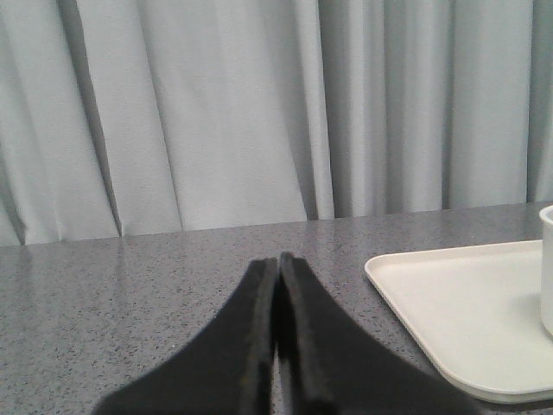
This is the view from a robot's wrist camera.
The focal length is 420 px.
front-most of the surface at (221, 195), the surface at (190, 374) ... The surface at (190, 374)
the surface at (93, 147) depth ... 24 inches
nearest to cam (the surface at (314, 138)|the surface at (441, 280)) ... The surface at (441, 280)
the surface at (416, 157) observed depth ... 26 inches
Euclidean distance the surface at (416, 157) to the surface at (441, 280) ... 11 inches
